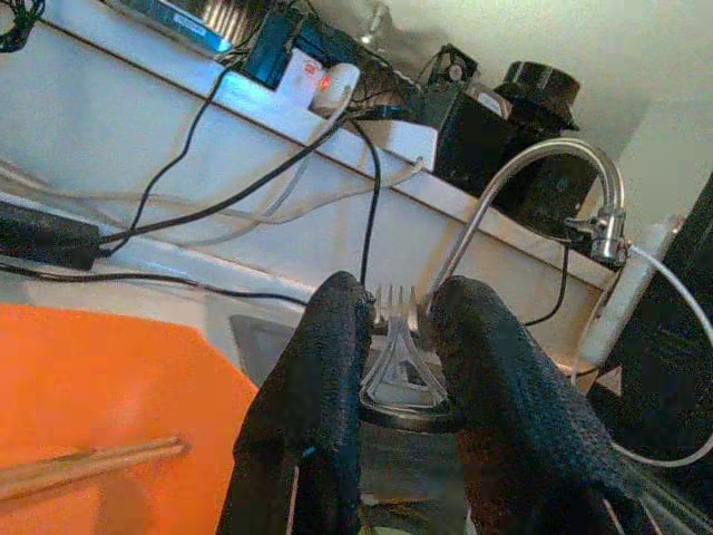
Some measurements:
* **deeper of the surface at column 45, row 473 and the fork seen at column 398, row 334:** the surface at column 45, row 473
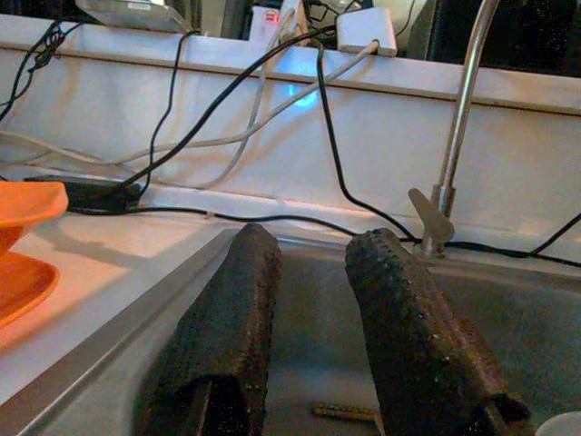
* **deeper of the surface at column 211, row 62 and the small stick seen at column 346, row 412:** the surface at column 211, row 62
